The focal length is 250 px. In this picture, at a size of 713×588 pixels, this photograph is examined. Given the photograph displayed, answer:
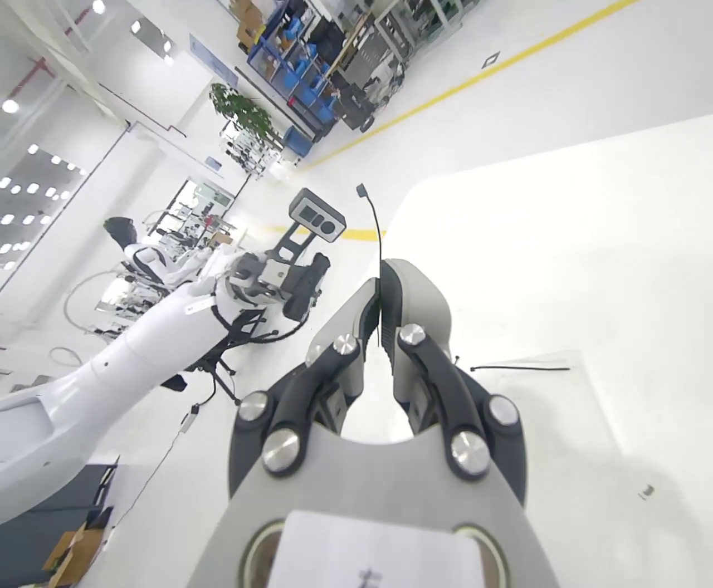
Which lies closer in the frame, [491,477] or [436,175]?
[491,477]

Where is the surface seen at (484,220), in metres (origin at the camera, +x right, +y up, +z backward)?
(0.185, 0.095, -0.429)

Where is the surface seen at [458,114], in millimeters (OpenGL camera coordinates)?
(661, 1315, -2025)

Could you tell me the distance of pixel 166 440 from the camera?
114.90 inches

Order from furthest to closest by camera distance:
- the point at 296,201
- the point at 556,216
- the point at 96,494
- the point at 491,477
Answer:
the point at 96,494, the point at 556,216, the point at 296,201, the point at 491,477

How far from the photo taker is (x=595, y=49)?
1.394 metres

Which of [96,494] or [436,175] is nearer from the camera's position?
[436,175]

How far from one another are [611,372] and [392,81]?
13.435 ft

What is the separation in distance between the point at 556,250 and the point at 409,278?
1.006 ft

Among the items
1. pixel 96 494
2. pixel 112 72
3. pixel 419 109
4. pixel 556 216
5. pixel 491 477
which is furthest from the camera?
pixel 112 72

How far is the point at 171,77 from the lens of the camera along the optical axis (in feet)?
16.170

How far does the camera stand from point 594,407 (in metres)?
0.227

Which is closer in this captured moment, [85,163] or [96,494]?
[96,494]

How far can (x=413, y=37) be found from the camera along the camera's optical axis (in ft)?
10.986

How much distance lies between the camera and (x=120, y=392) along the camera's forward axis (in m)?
0.313

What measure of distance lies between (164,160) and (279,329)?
5.500 m

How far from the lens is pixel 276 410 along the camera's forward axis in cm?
6.7

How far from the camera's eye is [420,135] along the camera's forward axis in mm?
2299

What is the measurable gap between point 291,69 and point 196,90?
2.667 metres

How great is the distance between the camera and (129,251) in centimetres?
209.4

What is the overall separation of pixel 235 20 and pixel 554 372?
19.130 feet

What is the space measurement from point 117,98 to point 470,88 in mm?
6623

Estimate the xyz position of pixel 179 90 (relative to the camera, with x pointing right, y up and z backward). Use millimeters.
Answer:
(-4041, 3757, -5051)
